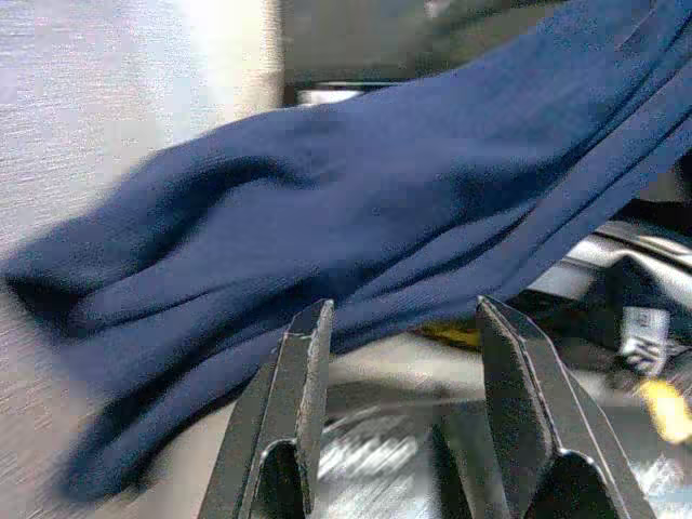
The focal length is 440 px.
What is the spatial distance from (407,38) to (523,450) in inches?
15.15

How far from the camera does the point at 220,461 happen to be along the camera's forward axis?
0.064 meters

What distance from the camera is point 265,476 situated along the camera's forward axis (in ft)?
0.209

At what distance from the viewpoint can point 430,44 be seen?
1.277ft

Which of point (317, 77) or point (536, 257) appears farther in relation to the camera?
point (317, 77)

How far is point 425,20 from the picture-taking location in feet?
1.246

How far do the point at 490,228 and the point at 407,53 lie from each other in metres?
0.296

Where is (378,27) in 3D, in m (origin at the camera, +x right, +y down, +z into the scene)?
(0.025, -0.198, 0.376)

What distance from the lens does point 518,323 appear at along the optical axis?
90mm

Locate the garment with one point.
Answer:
(357, 217)

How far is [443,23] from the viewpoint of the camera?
383 millimetres

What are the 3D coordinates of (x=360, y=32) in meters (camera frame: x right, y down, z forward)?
(0.009, -0.193, 0.374)

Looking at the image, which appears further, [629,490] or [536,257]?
[536,257]

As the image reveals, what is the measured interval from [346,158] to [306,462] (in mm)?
100

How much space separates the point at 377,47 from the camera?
0.383 m

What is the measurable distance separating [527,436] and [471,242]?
8.3 cm

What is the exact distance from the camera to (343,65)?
0.380 metres

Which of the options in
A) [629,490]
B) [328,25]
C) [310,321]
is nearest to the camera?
[629,490]
